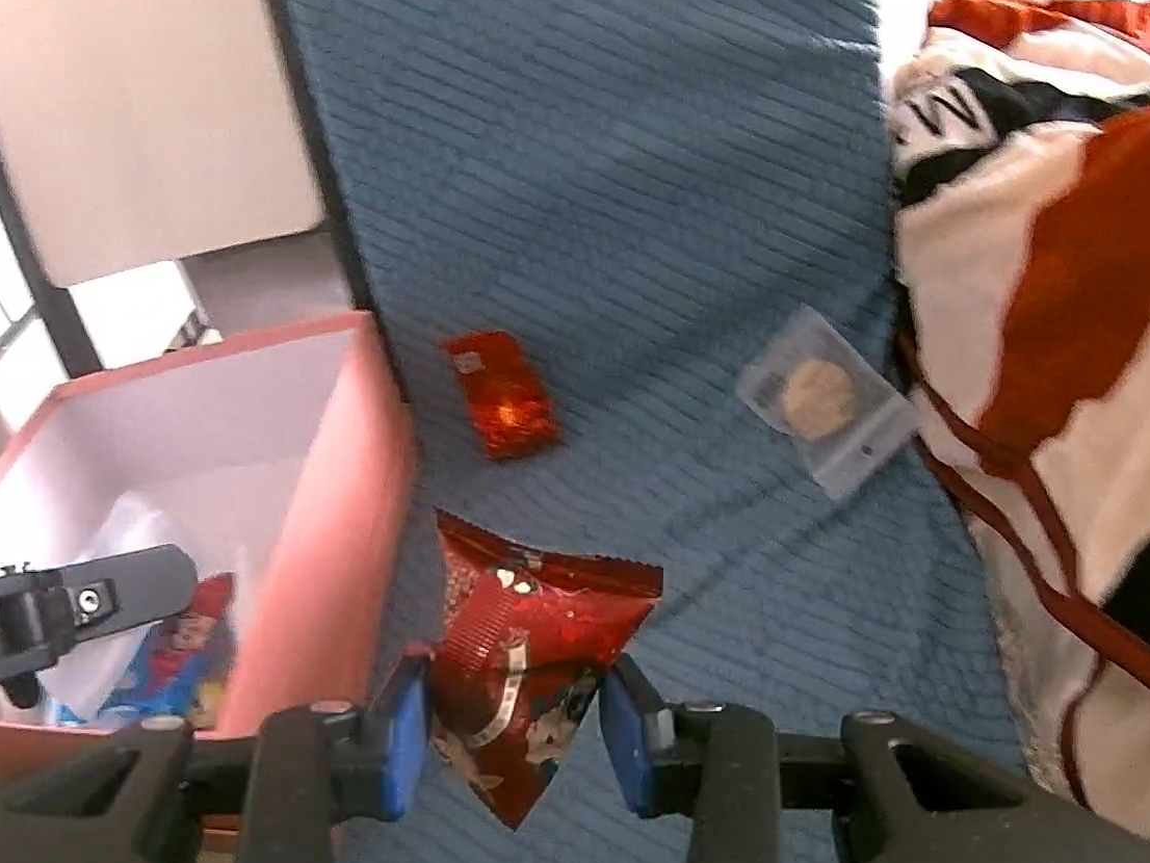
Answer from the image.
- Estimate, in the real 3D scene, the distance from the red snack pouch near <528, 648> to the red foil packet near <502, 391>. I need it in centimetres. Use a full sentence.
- Measured point to point, the red snack pouch near <528, 648> and the red foil packet near <502, 391> are 41.0 cm apart.
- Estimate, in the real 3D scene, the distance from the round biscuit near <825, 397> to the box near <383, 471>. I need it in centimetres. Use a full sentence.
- Measured point to point, the round biscuit near <825, 397> and the box near <383, 471> are 29.4 cm apart.
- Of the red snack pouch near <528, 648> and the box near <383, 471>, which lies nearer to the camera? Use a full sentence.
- Out of the red snack pouch near <528, 648> and the box near <383, 471>, closest to the camera is the red snack pouch.
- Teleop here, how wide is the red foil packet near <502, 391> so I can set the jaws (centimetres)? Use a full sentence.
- The physical width of the red foil packet near <502, 391> comes out to 5.8 cm.
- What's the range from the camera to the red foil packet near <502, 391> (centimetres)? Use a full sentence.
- Relative to the camera, the red foil packet near <502, 391> sits at a depth of 52.7 cm.
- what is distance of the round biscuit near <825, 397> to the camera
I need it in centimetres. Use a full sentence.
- Seen from the camera, the round biscuit near <825, 397> lies at a depth of 46.4 cm.
